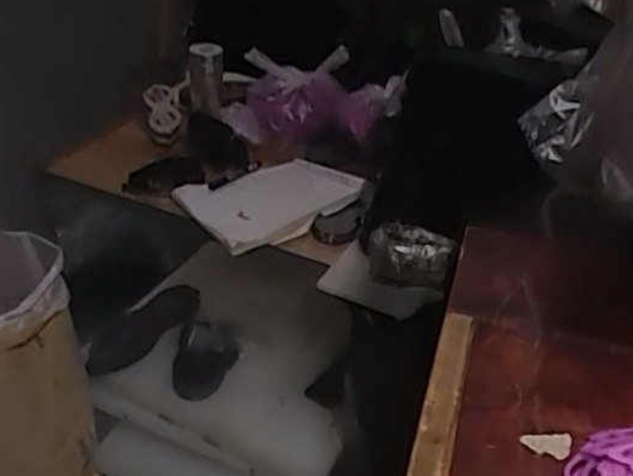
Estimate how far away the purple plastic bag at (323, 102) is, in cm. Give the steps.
Edges: (225, 107), (398, 111)
Real span: about 37.8 cm
Span in pixels = sqrt((398 - 225)^2 + (111 - 107)^2) = 173 px
Focal length: about 740 px
Depth = focal length * real span / span in pixels = 740 * 37.8 / 173 = 161.7 cm
